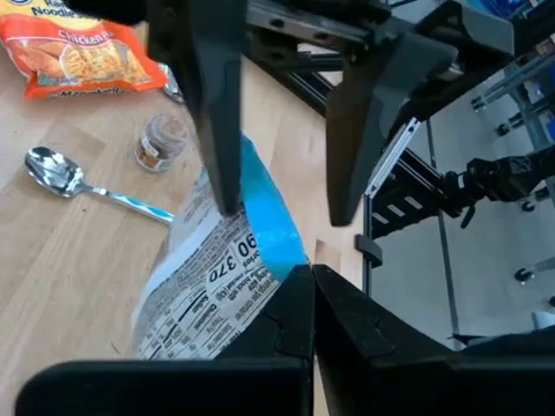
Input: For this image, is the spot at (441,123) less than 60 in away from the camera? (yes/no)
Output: no
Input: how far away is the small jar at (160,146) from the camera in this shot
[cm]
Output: 35.7 cm
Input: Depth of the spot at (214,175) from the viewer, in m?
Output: 0.131 m
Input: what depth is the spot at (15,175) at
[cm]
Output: 30.6 cm
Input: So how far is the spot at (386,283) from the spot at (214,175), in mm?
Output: 2005 mm
